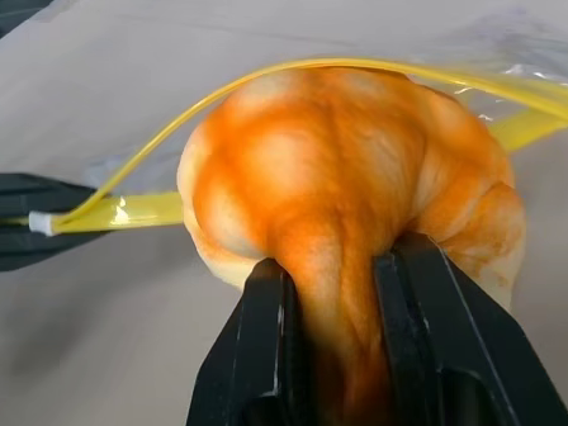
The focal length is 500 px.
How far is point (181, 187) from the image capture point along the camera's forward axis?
0.105 metres

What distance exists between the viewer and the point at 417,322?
0.065 metres

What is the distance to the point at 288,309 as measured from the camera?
70 mm

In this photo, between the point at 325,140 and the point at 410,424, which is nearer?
the point at 410,424

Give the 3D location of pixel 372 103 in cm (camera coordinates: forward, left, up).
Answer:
(9.2, -1.6, 2.0)

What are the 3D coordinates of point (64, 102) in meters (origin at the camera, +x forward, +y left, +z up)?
(0.366, 0.159, 0.080)

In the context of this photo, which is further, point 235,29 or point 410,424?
point 235,29

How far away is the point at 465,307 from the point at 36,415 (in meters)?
0.178

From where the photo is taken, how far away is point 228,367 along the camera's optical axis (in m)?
0.065

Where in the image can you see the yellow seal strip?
[545, 105]

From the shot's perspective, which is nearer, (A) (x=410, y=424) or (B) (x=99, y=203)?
(A) (x=410, y=424)

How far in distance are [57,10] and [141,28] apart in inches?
6.63

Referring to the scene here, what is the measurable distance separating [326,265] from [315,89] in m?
0.036

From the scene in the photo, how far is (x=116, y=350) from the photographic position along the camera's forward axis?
0.631ft

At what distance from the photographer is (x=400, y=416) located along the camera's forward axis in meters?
0.064

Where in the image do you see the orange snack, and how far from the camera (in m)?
(341, 170), 0.081 m

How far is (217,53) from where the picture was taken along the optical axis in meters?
0.329

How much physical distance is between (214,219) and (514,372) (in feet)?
0.182

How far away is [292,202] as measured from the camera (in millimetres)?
80
